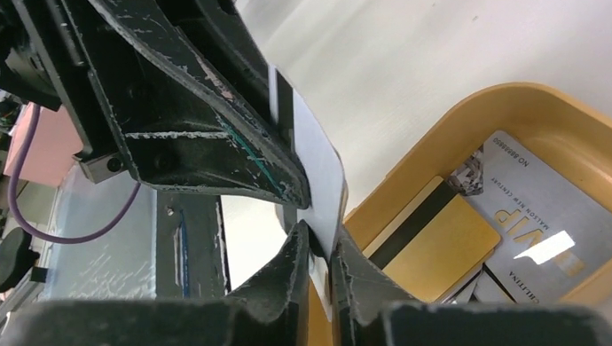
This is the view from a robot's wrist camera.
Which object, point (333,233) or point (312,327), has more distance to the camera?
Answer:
point (312,327)
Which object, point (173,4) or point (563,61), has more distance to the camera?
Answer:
point (563,61)
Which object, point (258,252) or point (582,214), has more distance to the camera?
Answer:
point (258,252)
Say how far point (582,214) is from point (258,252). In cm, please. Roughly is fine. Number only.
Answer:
24
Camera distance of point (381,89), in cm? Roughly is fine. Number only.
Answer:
30
